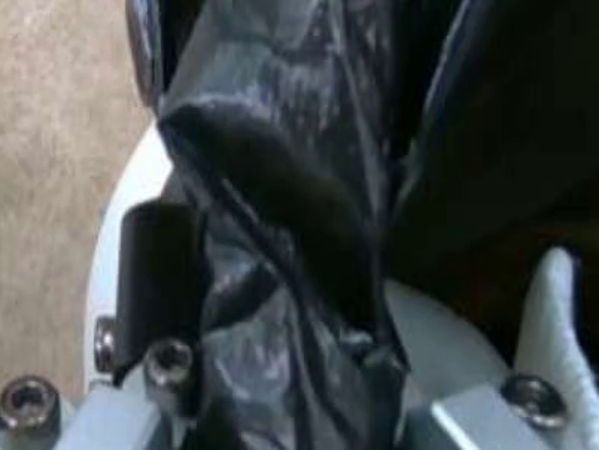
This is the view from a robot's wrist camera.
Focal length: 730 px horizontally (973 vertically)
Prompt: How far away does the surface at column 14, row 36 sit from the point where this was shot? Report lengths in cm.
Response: Approximately 51.8 cm.

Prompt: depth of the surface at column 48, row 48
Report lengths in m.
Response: About 0.523 m from the camera.

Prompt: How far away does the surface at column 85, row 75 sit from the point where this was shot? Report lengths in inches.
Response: The depth is 20.5 in.

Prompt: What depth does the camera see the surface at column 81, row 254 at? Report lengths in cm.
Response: The depth is 45.8 cm.

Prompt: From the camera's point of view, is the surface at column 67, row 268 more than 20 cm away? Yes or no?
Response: yes

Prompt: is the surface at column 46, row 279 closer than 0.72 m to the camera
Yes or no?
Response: yes

